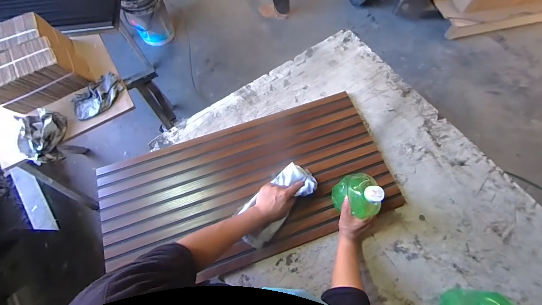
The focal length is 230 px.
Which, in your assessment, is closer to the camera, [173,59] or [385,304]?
[385,304]

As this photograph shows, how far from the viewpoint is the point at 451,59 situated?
1824 mm

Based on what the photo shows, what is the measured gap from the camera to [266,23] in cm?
196.3

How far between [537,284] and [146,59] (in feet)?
7.270

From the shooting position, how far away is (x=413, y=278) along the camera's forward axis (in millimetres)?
582

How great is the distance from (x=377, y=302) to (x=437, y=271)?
0.574 ft

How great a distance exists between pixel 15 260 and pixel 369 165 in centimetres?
142.5

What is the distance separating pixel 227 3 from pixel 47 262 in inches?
82.14

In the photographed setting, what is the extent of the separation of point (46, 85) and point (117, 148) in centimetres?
71.3

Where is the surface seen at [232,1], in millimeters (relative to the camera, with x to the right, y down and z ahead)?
(-328, -1286, 1989)

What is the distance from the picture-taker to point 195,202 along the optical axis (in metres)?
0.631

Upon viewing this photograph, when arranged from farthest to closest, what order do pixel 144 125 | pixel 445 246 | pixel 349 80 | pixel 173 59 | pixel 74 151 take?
pixel 173 59, pixel 144 125, pixel 74 151, pixel 349 80, pixel 445 246

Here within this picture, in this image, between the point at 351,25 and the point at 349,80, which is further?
the point at 351,25

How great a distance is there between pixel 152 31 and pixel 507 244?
220.4cm

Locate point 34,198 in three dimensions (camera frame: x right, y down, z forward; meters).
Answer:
(-1.220, 0.235, 1.207)

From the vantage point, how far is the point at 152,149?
0.690 meters

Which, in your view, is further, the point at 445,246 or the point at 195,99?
the point at 195,99

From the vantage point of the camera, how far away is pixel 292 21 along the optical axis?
196.9 centimetres

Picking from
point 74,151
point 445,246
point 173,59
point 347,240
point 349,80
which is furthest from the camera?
point 173,59

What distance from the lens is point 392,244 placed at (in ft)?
1.983

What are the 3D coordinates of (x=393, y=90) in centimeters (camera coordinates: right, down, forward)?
(39.3, -20.0, 75.1)

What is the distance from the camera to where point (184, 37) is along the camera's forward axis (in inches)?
75.55

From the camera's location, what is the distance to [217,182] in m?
0.659
